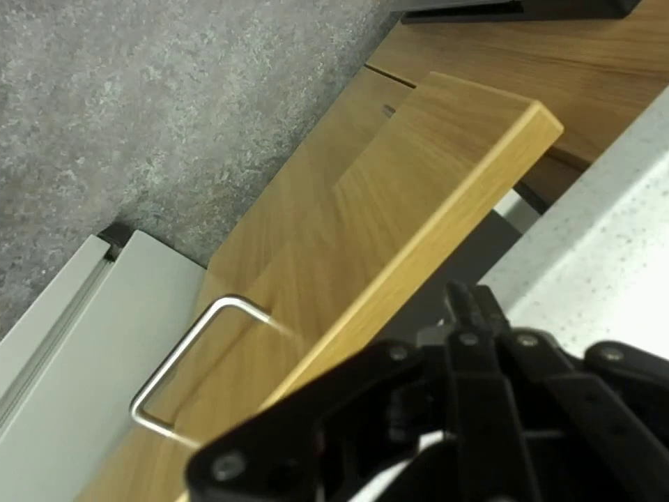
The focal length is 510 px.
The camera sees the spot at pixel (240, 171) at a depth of 106 centimetres.
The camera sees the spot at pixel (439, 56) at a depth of 50 centimetres.
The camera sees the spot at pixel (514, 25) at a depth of 39 centimetres.
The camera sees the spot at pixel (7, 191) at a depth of 106 centimetres.
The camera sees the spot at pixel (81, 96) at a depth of 99 centimetres.
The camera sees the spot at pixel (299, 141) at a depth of 104 centimetres.
